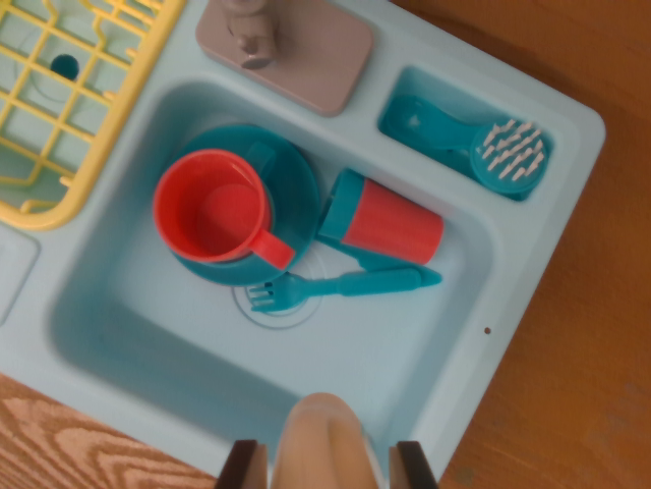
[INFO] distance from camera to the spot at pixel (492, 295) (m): 0.340
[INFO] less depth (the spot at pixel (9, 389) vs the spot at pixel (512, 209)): spot at pixel (512, 209)
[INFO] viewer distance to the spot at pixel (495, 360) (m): 0.341
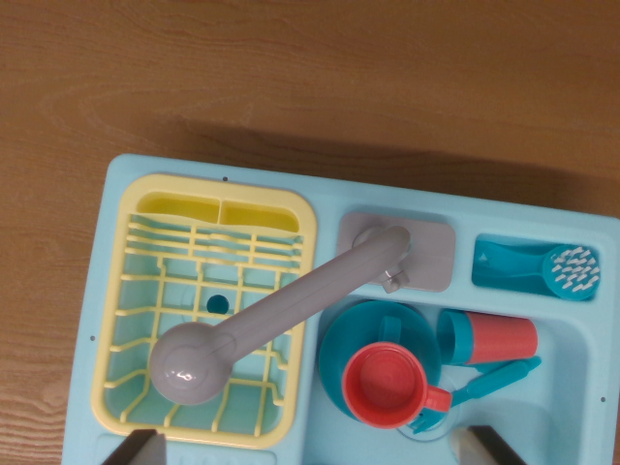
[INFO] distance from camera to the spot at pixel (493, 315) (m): 0.470
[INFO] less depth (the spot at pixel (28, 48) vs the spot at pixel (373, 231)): spot at pixel (373, 231)
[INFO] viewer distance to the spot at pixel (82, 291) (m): 0.524
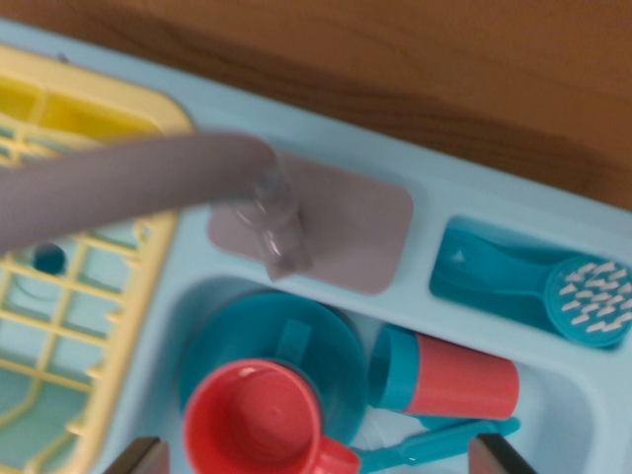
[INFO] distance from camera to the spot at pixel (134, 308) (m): 0.259
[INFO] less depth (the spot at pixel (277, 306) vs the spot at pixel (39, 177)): spot at pixel (39, 177)
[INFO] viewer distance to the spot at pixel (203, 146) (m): 0.130
